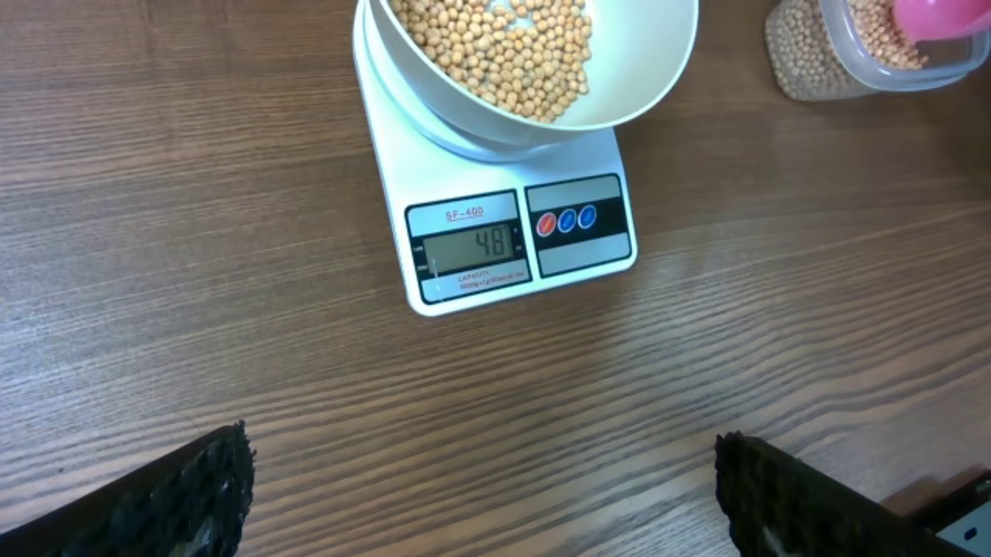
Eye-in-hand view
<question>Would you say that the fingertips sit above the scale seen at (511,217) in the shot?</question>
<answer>No.</answer>
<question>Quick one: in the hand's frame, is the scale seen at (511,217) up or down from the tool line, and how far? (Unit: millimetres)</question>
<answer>Shift 25 millimetres down.</answer>
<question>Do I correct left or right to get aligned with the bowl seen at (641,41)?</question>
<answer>For the bowl seen at (641,41), it's right.</answer>
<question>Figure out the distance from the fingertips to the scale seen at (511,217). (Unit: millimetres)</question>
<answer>The scale seen at (511,217) is 211 millimetres away.</answer>
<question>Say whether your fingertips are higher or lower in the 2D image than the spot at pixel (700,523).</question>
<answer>In the 2D image, the fingertips appear higher than the spot at pixel (700,523).</answer>
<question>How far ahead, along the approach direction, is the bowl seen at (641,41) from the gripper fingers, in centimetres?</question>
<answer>Estimated 23.6 centimetres.</answer>
